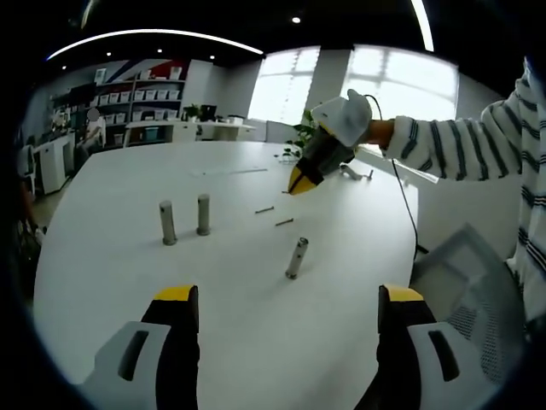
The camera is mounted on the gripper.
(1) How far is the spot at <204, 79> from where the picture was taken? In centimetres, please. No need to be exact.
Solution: It's roughly 380 centimetres from the lens.
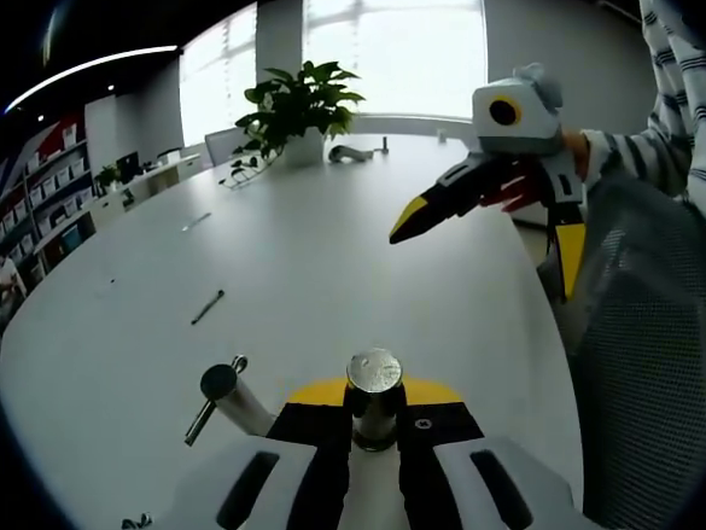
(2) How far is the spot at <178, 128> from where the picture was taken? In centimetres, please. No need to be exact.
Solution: It's roughly 296 centimetres from the lens.
